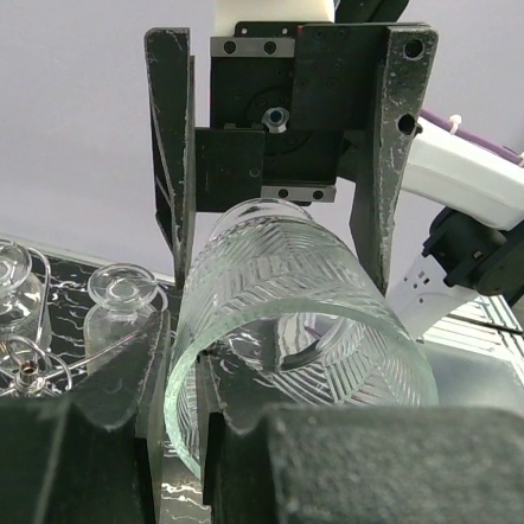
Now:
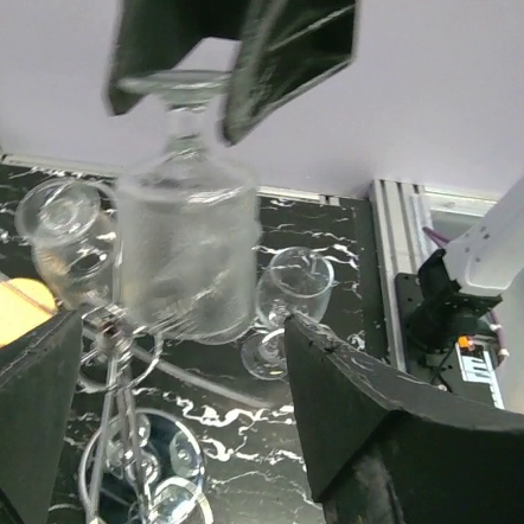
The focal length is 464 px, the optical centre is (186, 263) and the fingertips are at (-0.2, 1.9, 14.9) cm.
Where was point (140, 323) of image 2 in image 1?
[60, 364]
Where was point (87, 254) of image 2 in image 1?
[11, 309]
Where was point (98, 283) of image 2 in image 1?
[19, 335]
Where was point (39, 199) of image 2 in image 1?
out of view
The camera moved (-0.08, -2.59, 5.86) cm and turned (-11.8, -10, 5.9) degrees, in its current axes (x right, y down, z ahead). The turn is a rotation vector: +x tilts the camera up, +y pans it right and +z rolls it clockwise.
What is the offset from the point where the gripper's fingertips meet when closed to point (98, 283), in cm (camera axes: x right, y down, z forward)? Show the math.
Same point in image 1: (19, 335)
Lens distortion: small
Corrected for the turn = (19, 335) rotated by (11.8, 10, -5.9) degrees = (110, 250)
Shift in y = 250 - 283 = -33 px
Pixels from centre = 250 - 263 = -13 px
Depth = (focal length * move down - pixels from centre * move ahead) / shift = (464 * (-2.59) - (-13) * 5.86) / (-33) = (-1201.76 - (-76.18)) / (-33) = -1125.58 / (-33) = 34.1 cm
Right of the camera = (x - centre x) * depth / focal length = (98 - 186) * 34.1 / 464 = -6.5 cm
Down from the camera = (y - centre y) * depth / focal length = (283 - 263) * 34.1 / 464 = 1.5 cm
Offset = (right, down, depth) - fingertips = (-6.5, 1.5, 34.1) - (-0.2, 1.9, 14.9) = (-6.3, -0.4, 19.2) cm
Between the fingers? no
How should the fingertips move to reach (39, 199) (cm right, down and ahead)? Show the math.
Same point in image 1: out of view, so can't triangulate
Estimated depth ≈ 32.7 cm
Right of the camera = (x - centre x) * depth / focal length = (39 - 186) * 32.7 / 464 = -10.4 cm
Down from the camera = (y - centre y) * depth / focal length = (199 - 263) * 32.7 / 464 = -4.5 cm
Offset = (right, down, depth) - fingertips = (-10.4, -4.5, 32.7) - (-0.2, 1.9, 14.9) = (-10.2, -6.4, 17.8) cm
Between the fingers? no
